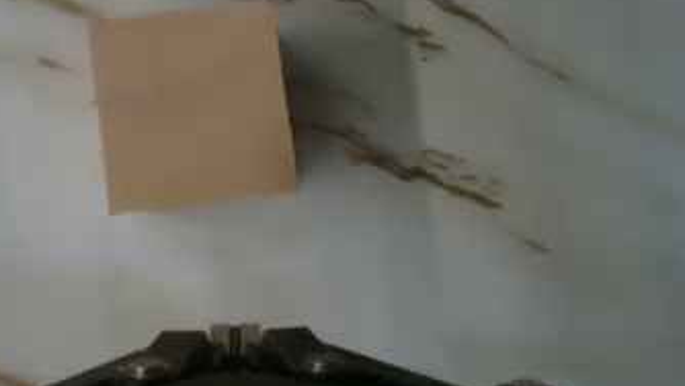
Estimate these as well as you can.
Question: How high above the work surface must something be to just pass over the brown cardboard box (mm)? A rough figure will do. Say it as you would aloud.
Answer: fifty-nine millimetres

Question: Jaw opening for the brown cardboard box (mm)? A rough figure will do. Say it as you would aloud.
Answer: fifty-five millimetres

